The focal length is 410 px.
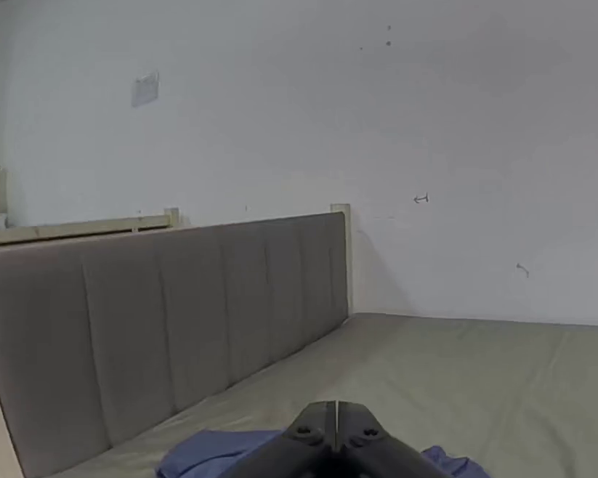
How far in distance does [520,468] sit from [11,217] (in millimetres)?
3830

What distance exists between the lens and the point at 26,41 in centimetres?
276.6

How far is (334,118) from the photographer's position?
1435 millimetres

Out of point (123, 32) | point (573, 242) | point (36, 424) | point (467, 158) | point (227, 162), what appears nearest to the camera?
point (36, 424)

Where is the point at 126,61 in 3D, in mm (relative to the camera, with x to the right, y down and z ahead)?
(-965, -961, 2022)

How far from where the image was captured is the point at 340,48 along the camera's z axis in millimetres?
1392

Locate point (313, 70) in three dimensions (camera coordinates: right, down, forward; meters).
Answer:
(0.046, -0.627, 1.457)

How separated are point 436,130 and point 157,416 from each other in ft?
3.697

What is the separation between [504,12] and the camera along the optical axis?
1078mm

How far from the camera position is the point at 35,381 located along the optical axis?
508 millimetres

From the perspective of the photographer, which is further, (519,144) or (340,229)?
(340,229)

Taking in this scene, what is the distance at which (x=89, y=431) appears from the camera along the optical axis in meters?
0.577

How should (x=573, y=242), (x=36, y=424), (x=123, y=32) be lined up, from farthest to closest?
(x=123, y=32)
(x=573, y=242)
(x=36, y=424)

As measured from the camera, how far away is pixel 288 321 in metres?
1.072

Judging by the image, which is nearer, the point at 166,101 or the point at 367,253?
the point at 367,253

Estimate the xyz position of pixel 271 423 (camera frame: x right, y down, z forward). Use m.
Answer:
(-0.055, 0.335, 0.703)

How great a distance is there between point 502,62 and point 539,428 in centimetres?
106.1

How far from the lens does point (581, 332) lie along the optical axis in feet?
3.212

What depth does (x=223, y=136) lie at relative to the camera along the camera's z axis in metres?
1.704

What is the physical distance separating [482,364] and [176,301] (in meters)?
0.698

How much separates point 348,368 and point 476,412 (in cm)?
34.2

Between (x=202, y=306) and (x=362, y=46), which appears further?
(x=362, y=46)

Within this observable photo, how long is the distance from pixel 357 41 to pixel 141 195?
130.5cm
